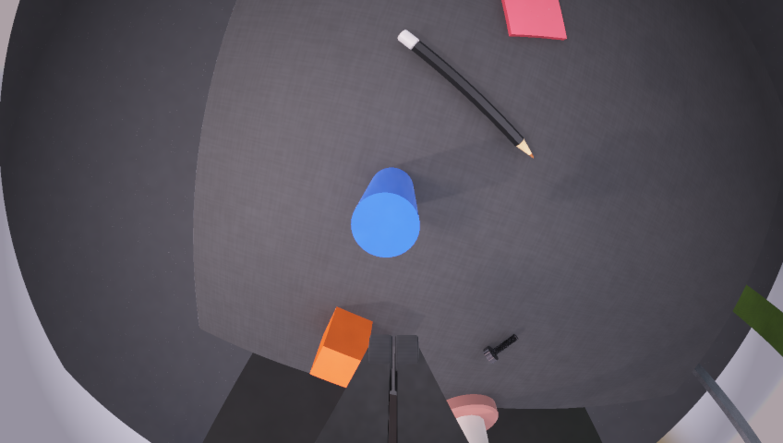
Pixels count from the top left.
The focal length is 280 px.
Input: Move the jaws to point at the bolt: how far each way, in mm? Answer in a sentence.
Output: The planar move that aligns the end effector with the bolt is 103 mm right and 131 mm down.
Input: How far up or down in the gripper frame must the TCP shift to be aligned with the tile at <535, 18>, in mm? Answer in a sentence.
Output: In tool coordinates, the vertical delta from the gripper's pointing axis to the tile at <535, 18> is 181 mm up.
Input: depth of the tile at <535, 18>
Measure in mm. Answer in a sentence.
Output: The tile at <535, 18> appears at a camera distance of 165 mm.
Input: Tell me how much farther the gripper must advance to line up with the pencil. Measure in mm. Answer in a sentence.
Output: Projected onto the approach axis, the distance from the fingertips to the pencil comes to 123 mm.
